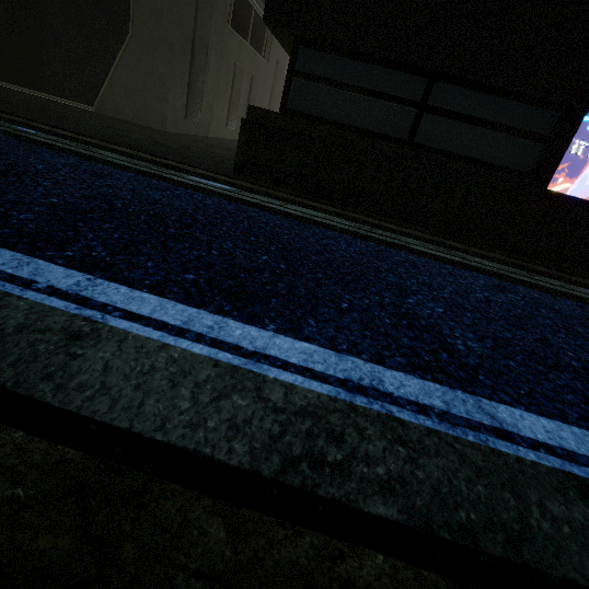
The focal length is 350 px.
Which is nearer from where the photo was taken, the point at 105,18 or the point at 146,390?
the point at 146,390

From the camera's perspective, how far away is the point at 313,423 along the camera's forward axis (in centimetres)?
114

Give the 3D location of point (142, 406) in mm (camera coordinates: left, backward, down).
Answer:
(463, -1064, 343)

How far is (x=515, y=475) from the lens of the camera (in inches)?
45.2

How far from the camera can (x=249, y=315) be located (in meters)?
1.68

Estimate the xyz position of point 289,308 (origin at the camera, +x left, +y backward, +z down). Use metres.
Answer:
(0.03, -1.86, 0.07)

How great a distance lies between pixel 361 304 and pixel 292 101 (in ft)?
14.3

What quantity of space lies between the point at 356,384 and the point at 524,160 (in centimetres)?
531

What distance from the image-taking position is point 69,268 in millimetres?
1672

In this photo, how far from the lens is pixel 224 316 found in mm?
1619

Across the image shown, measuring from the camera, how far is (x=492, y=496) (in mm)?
1057

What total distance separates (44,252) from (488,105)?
18.4 ft

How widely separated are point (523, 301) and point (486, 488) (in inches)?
101

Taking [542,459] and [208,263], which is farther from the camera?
[208,263]

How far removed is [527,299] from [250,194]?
3.33m

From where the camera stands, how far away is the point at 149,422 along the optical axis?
103 cm

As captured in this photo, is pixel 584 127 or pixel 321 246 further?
pixel 584 127

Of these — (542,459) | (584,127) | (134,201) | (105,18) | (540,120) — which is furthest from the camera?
(105,18)

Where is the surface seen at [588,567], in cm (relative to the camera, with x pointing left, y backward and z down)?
(-80, -94, 75)

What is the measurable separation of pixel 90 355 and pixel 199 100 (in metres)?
11.9

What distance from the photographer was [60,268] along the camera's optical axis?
5.42ft

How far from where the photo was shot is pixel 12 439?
83 cm

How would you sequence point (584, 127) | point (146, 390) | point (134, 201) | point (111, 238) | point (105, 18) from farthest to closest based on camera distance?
point (105, 18), point (584, 127), point (134, 201), point (111, 238), point (146, 390)
